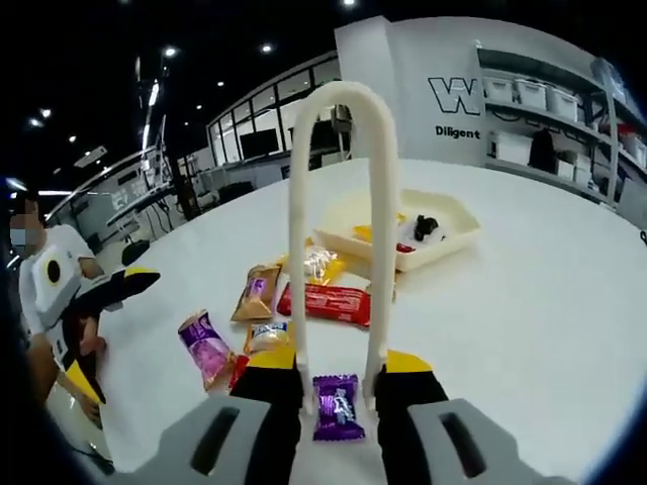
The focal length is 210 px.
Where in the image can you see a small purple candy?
[337, 405]

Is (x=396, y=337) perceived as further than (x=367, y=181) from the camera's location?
No

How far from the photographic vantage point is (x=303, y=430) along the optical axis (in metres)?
0.092

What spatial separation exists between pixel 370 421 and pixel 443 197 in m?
0.317

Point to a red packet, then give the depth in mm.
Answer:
[326,302], 168 mm

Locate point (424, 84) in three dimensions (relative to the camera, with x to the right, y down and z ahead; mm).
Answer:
(1027, -1937, 1719)

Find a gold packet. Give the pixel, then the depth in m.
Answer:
[255, 293], 0.185 m

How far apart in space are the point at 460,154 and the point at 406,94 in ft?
3.109

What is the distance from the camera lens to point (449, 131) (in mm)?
1881

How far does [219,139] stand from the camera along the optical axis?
4.556 m

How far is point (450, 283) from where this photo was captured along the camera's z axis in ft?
0.602

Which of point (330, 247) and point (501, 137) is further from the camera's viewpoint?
point (501, 137)

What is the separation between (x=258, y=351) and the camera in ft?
0.465

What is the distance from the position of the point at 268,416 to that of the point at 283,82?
4.582 meters

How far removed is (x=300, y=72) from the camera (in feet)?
9.093

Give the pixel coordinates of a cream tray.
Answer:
[450, 234]

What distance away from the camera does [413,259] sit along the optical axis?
0.601 ft

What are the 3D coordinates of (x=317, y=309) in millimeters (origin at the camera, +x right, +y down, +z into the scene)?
(-13, 45, 166)

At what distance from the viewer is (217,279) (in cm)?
24.0

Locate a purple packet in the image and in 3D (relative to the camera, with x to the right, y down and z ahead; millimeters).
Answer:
[205, 350], at (-98, 74, 128)

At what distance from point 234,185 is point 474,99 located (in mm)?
3018

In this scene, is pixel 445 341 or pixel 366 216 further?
pixel 366 216

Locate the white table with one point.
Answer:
(526, 323)
